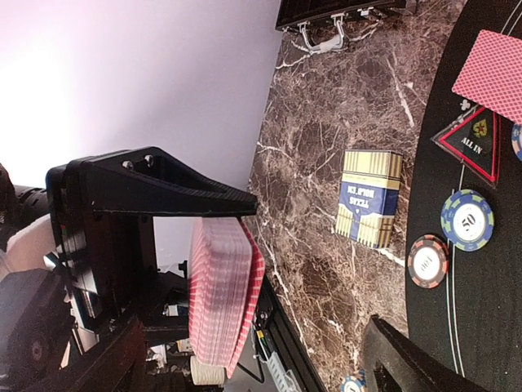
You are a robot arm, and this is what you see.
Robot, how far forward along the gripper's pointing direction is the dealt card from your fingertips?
10.2cm
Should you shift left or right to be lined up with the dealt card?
right
